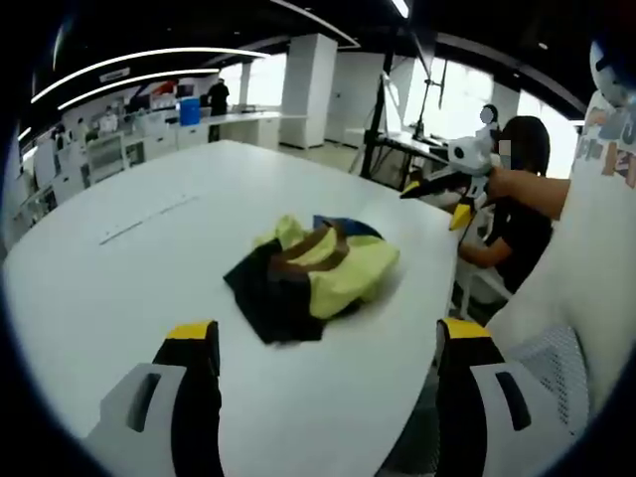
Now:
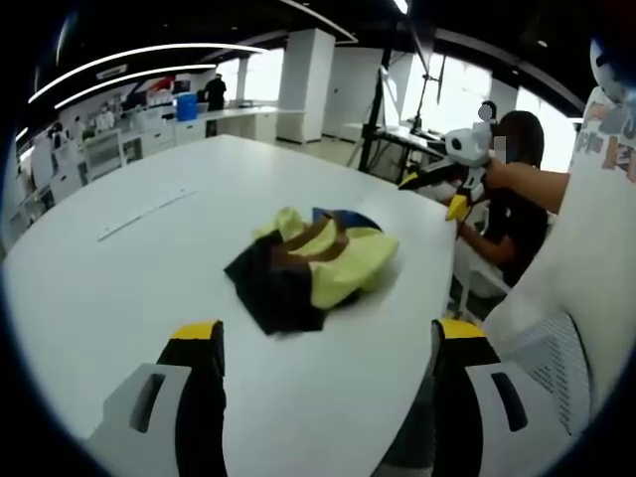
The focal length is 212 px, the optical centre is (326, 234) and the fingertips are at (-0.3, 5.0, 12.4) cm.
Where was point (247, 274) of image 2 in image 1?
[247, 283]
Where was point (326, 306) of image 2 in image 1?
[325, 316]
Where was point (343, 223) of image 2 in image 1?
[344, 231]
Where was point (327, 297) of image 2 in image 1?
[326, 307]
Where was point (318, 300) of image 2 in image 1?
[317, 310]
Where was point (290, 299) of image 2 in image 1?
[289, 309]
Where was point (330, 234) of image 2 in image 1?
[330, 242]
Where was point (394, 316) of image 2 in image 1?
[393, 326]
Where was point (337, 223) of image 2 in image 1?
[337, 231]
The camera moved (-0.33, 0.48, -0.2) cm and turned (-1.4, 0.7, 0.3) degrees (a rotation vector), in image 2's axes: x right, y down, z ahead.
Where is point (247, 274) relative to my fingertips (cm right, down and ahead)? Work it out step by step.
Same point in image 1: (247, 283)
Lens distortion: small
Without the rotation = (247, 283) rotated by (1.4, -0.7, -0.3) degrees = (245, 278)
Disparity in y = 278 - 274 = 4 px, too small to triangulate
Depth by eye ~ 24.5 cm
Right of the camera ~ -9.7 cm
Down from the camera ~ 5.0 cm
Offset = (right, down, depth) - fingertips = (-9.7, 5.0, 24.5) - (-0.3, 5.0, 12.4) = (-9.4, 0.0, 12.1) cm
Between the fingers? no
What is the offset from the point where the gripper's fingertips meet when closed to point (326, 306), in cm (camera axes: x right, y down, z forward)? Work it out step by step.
Same point in image 1: (325, 316)
Lens distortion: small
Without the rotation = (325, 316) rotated by (1.4, -0.7, -0.3) degrees = (323, 310)
Disparity in y = 310 - 306 = 4 px, too small to triangulate
Depth by eye ~ 23.4 cm
Right of the camera ~ 0.0 cm
Down from the camera ~ 8.3 cm
Offset = (right, down, depth) - fingertips = (0.0, 8.3, 23.4) - (-0.3, 5.0, 12.4) = (0.3, 3.3, 11.0) cm
Between the fingers? no
